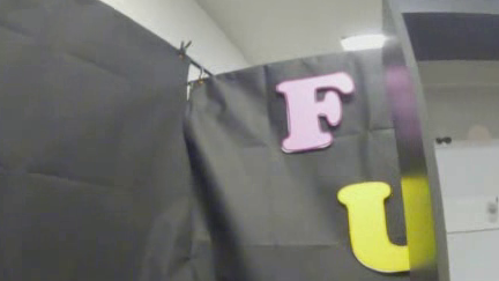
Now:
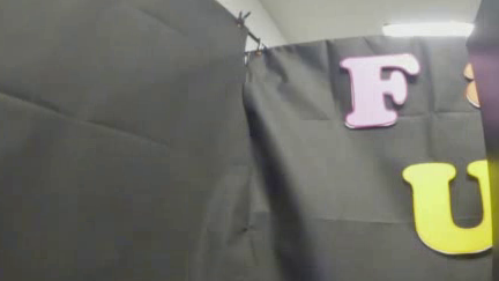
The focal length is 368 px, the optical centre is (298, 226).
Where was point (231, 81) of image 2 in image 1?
[171, 114]
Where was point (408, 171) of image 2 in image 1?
[343, 192]
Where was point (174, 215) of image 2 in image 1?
[113, 249]
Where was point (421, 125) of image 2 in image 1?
[355, 144]
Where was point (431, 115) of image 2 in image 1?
[366, 133]
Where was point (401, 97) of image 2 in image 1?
[335, 118]
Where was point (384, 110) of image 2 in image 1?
[319, 132]
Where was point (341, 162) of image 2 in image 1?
[278, 187]
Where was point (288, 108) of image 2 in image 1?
[226, 136]
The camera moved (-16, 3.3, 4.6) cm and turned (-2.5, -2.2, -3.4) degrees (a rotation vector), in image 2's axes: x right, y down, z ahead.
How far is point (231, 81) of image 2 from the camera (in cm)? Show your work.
Same point in image 1: (171, 114)
Lens distortion: too large to triangulate
Depth by eye ≈ 123.2 cm
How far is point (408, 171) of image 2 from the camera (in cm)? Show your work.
Same point in image 1: (343, 192)
Lens distortion: too large to triangulate
Depth by eye ≈ 117.4 cm
